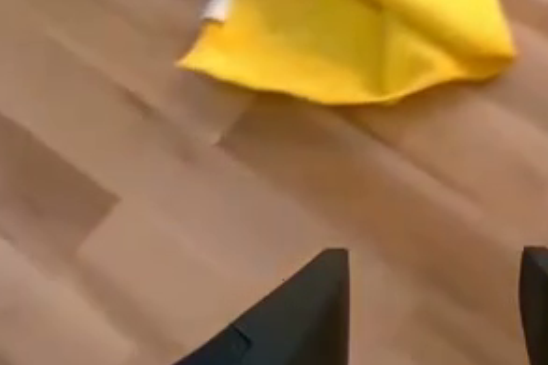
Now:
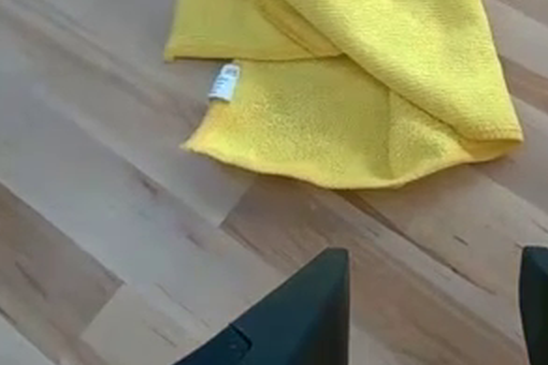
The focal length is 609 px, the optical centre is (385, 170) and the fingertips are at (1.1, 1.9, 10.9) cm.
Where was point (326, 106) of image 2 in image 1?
[320, 26]
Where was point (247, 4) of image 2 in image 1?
out of view
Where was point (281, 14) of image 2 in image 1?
out of view
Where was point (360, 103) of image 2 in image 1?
[354, 23]
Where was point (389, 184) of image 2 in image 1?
[383, 100]
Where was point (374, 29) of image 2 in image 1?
out of view
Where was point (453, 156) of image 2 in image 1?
[447, 73]
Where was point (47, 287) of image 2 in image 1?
[42, 205]
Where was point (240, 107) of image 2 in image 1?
[234, 28]
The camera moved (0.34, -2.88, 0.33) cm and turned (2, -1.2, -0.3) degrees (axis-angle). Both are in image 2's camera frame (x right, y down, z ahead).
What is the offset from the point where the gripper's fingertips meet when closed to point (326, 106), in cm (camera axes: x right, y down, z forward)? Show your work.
In image 1: (320, 26)
Lens distortion: small
With the camera's turn undone = (320, 26) rotated by (-2, 1.2, 0.3) degrees = (334, 48)
Parallax in y = 48 - 106 = -58 px
Pixels from centre = 48 - 170 = -122 px
Depth = (focal length × move down - pixels from centre × move ahead) / parallax = (609 × (-2.88) - (-122) × 0.33) / (-58) = (-1753.92 - (-40.26)) / (-58) = -1713.66 / (-58) = 29.5 cm
Right of the camera = (x - centre x) × depth / focal length = (326 - 385) × 29.5 / 609 = -2.9 cm
Down from the camera = (y - centre y) × depth / focal length = (106 - 170) × 29.5 / 609 = -3.1 cm
From the fingertips = (right, down, depth) - fingertips = (-2.9, -3.1, 29.5) - (1.1, 1.9, 10.9) = (-4.0, -5.0, 18.6) cm
If I closed now, would that point be between the fingertips? no
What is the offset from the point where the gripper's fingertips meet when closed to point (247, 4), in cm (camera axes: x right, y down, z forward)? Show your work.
In image 1: out of view, so can't triangulate
Depth by eye ≈ 31.4 cm
Right of the camera = (x - centre x) × depth / focal length = (247 - 385) × 31.4 / 609 = -7.1 cm
Down from the camera = (y - centre y) × depth / focal length = (4 - 170) × 31.4 / 609 = -8.6 cm
From the fingertips = (right, down, depth) - fingertips = (-7.1, -8.6, 31.4) - (1.1, 1.9, 10.9) = (-8.2, -10.5, 20.5) cm
If I closed now, would that point be between the fingertips? no
